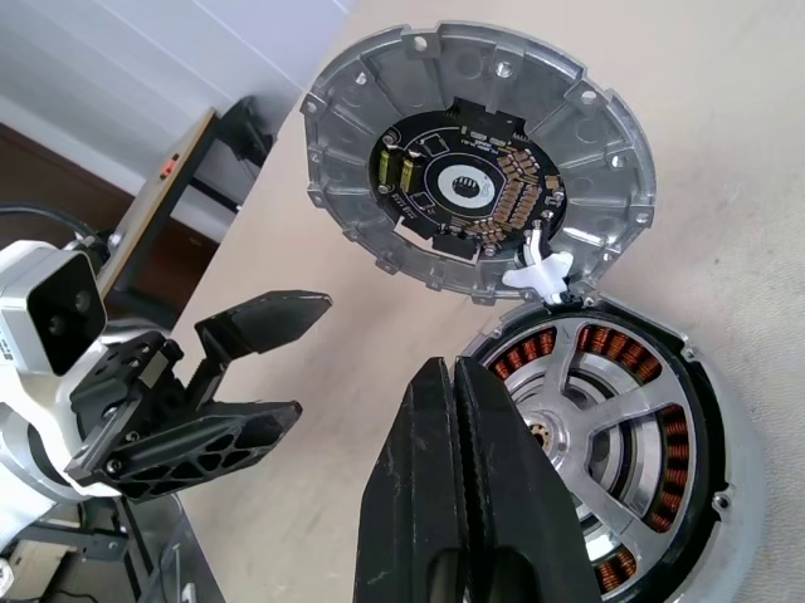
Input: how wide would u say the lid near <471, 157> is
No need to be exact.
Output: 9 cm
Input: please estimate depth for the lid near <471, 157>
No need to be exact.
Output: 13 cm
